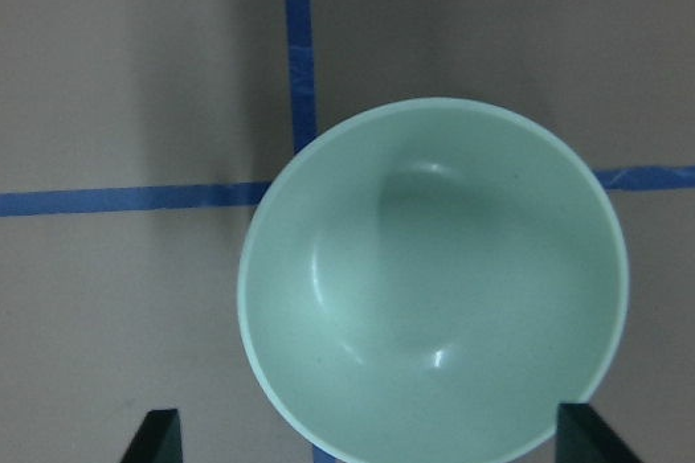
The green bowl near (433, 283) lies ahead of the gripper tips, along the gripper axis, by 3.9 inches.
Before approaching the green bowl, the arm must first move 1.4 inches right and 0.4 inches up.
